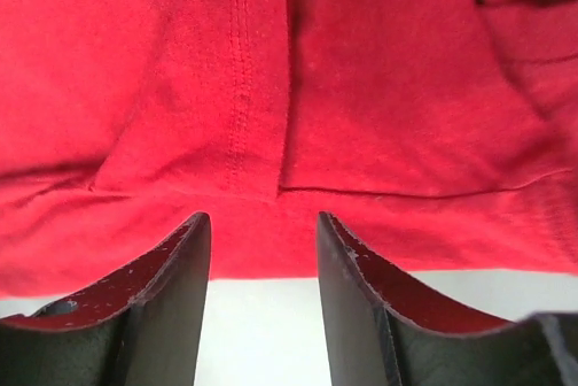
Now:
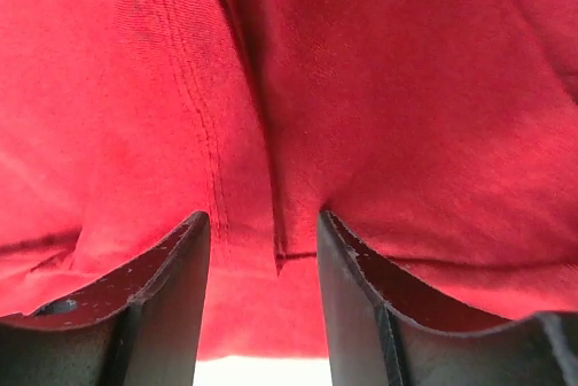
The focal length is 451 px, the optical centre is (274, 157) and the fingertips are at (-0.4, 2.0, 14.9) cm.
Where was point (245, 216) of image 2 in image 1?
[259, 148]
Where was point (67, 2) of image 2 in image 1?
out of view
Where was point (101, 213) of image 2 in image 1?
[131, 139]
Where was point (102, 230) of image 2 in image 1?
[129, 155]
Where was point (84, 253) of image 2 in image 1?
[106, 175]
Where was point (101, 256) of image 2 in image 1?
[124, 178]
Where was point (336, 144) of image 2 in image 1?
[340, 97]
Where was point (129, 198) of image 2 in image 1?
[160, 128]
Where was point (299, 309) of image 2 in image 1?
[286, 236]
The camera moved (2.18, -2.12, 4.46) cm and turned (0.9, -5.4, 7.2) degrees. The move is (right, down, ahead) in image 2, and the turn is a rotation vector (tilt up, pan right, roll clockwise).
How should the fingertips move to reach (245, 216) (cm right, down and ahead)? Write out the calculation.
Same point in image 1: (259, 148)
Lens distortion: small
With the camera's turn undone = (259, 148) rotated by (-0.9, 5.4, -7.2) degrees = (301, 154)
Parallax in y = 154 - 216 = -62 px
Pixels from centre = 154 - 157 = -3 px
Depth = (focal length × move down - pixels from centre × move ahead) / parallax = (451 × (-2.12) - (-3) × 4.46) / (-62) = (-956.12 - (-13.38)) / (-62) = -942.74 / (-62) = 15.2 cm
Right of the camera = (x - centre x) × depth / focal length = (245 - 274) × 15.2 / 451 = -1.0 cm
Down from the camera = (y - centre y) × depth / focal length = (216 - 157) × 15.2 / 451 = 2.0 cm
Offset = (right, down, depth) - fingertips = (-1.0, 2.0, 15.2) - (-0.4, 2.0, 14.9) = (-0.6, 0.0, 0.3) cm
Between the fingers? yes
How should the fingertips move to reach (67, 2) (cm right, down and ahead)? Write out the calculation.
Same point in image 1: out of view, so can't triangulate
Depth ≈ 14.1 cm
Right of the camera = (x - centre x) × depth / focal length = (67 - 274) × 14.1 / 451 = -6.5 cm
Down from the camera = (y - centre y) × depth / focal length = (2 - 157) × 14.1 / 451 = -4.8 cm
Offset = (right, down, depth) - fingertips = (-6.5, -4.8, 14.1) - (-0.4, 2.0, 14.9) = (-6.1, -6.8, -0.8) cm
Between the fingers? no
